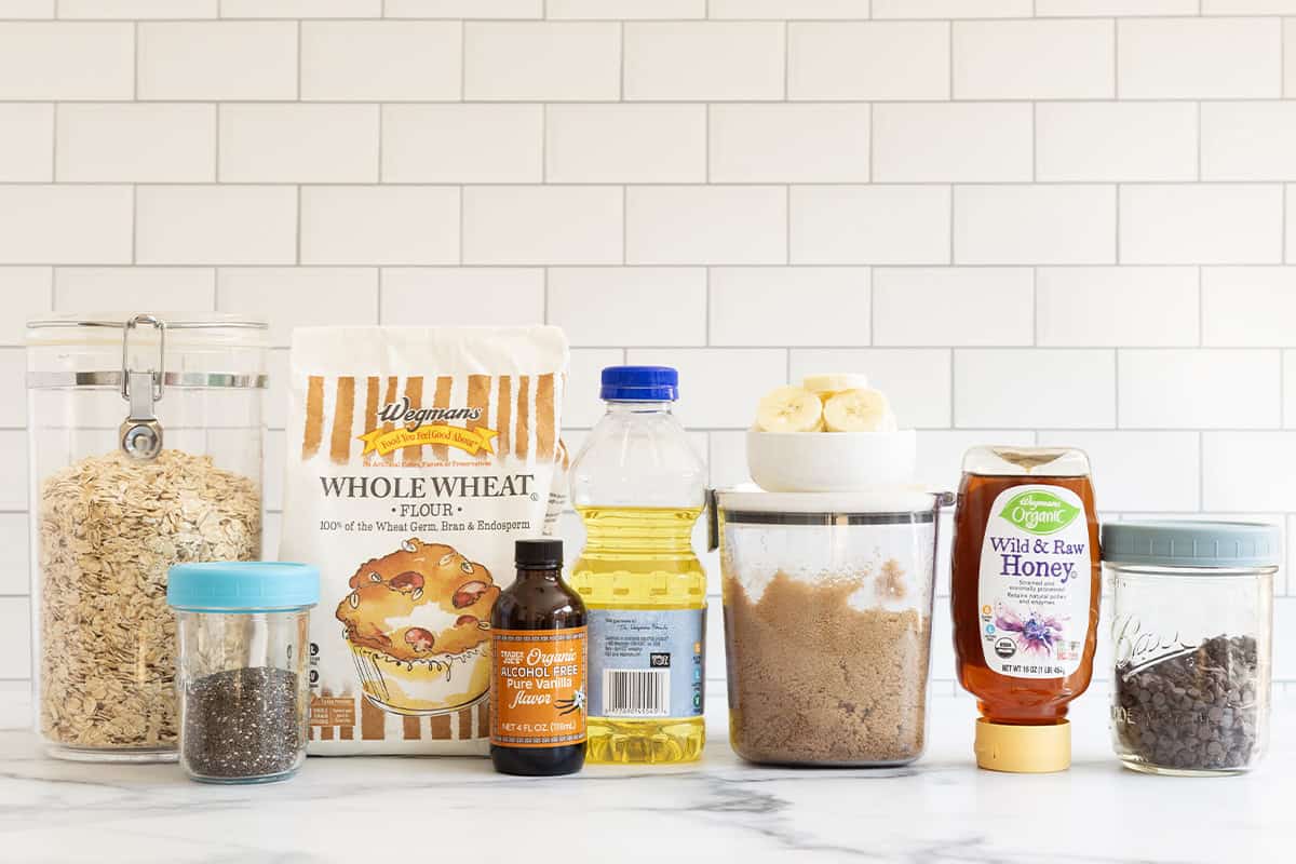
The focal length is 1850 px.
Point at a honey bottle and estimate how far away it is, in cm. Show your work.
Pixel: (1025, 599)
Edge pixels: (1023, 771), (1025, 447)
Apparent size = √((1025 − 1023)² + (771 − 447)²) = 324 px
Real size ≈ 16.4 cm
Depth = focal length × real size / apparent size = 1850 × 16.4 / 324 = 93.6 cm
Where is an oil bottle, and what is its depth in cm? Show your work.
Pixel: (640, 572)
Edge pixels: (636, 367), (648, 759)
Apparent size = √((648 − 636)² + (759 − 367)²) = 392 px
Real size ≈ 20.6 cm
Depth = focal length × real size / apparent size = 1850 × 20.6 / 392 = 97.2 cm
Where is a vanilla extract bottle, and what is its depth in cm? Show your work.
Pixel: (539, 669)
Edge pixels: (537, 774), (539, 541)
Apparent size = √((539 − 537)² + (774 − 541)²) = 233 px
Real size ≈ 11.7 cm
Depth = focal length × real size / apparent size = 1850 × 11.7 / 233 = 92.9 cm
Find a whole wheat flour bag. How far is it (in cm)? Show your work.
Pixel: (416, 517)
Edge pixels: (381, 751), (440, 331)
Apparent size = √((440 − 381)² + (751 − 331)²) = 424 px
Real size ≈ 22.4 cm
Depth = focal length × real size / apparent size = 1850 × 22.4 / 424 = 97.7 cm
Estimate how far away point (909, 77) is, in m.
1.19
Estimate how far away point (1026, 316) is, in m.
1.19
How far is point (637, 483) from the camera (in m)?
0.99
